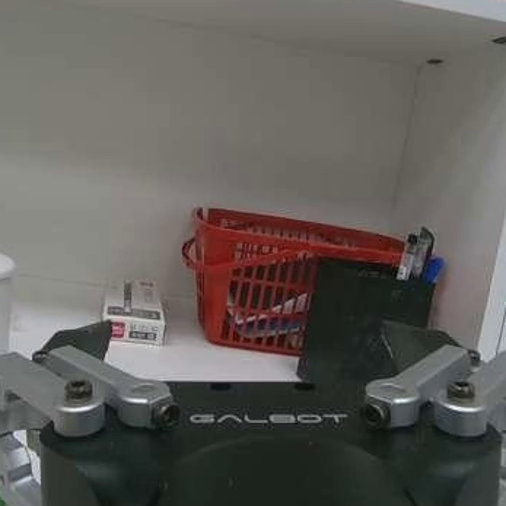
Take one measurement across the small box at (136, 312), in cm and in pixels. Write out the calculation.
Actual size ≈ 6.0 cm
Opposite edges: (102, 312), (164, 312)
Size in the image = 164 − 102 = 62 px
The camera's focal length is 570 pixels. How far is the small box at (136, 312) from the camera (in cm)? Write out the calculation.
Depth = focal length × actual size / size in the image = 570 × 6.0 / 62 = 55.2 cm
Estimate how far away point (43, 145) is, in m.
0.674
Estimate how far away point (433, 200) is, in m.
0.619
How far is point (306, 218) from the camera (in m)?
0.711
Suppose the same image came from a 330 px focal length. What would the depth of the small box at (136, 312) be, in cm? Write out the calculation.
Depth = focal length × actual size / size in the image = 330 × 6.0 / 62 = 31.9 cm
